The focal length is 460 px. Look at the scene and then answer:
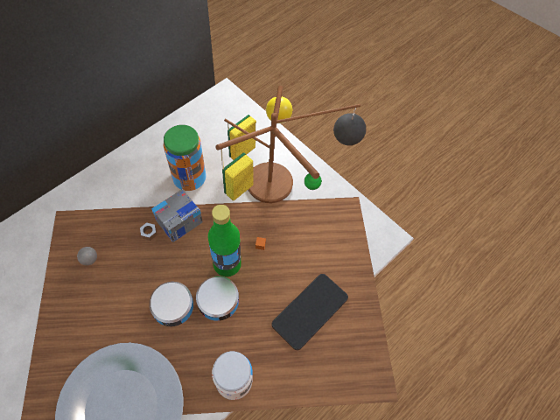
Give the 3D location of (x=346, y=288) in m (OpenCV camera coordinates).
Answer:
(0.138, 0.163, 0.968)

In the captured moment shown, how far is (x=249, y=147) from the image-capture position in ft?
3.45

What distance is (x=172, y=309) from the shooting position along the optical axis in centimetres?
88.9

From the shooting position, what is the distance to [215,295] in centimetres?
90.8

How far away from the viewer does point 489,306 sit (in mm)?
1740

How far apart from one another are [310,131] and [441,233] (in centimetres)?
70.8

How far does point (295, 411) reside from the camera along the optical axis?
1.52 m

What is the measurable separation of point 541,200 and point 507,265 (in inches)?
14.21

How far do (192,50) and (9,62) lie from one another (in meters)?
0.46

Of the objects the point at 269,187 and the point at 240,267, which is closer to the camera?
the point at 240,267

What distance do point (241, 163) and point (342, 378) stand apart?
1.477 feet

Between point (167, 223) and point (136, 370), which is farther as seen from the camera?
point (167, 223)

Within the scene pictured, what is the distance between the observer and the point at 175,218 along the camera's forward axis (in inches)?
37.66

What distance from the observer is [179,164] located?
0.96 metres

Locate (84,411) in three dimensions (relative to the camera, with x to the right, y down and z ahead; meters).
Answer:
(-0.357, 0.368, 0.820)

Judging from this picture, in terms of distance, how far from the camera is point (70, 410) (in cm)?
81.3

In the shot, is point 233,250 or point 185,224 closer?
point 233,250
